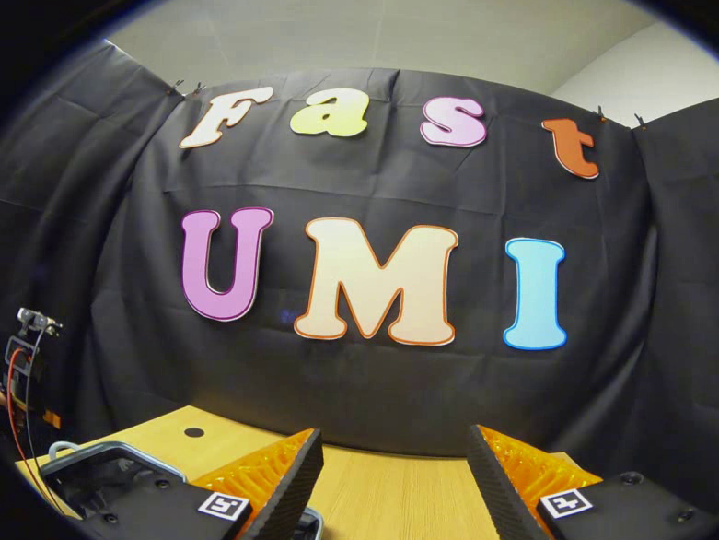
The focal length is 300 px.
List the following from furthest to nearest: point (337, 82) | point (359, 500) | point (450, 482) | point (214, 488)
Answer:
point (337, 82), point (450, 482), point (359, 500), point (214, 488)

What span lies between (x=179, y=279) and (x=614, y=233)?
1.24 metres

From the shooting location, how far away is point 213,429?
613mm

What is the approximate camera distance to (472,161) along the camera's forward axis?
2.323 ft

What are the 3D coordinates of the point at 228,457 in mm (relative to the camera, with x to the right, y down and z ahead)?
(-328, 475, 504)

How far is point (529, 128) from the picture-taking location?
716 mm

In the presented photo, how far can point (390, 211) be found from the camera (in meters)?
0.68

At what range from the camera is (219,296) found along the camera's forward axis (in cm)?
65.8

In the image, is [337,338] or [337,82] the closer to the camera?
[337,338]

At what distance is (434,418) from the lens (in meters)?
0.60

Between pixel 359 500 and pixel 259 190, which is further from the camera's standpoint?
pixel 259 190

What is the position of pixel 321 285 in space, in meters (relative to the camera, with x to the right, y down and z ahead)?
(-0.085, 0.037, 0.654)

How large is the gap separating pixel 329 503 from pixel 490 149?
1.05 metres

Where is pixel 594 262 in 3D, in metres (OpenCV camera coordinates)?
(0.637, -0.046, 0.620)

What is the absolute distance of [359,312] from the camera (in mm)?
648

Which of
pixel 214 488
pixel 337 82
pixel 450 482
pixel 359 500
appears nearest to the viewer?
pixel 214 488

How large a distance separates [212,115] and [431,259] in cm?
91.9

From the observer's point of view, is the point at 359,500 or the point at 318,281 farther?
the point at 318,281

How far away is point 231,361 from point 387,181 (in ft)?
2.08

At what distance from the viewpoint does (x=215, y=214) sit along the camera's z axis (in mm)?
690

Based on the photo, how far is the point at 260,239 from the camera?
0.66 metres

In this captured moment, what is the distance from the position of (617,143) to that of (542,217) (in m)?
0.59

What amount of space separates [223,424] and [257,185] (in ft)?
2.41
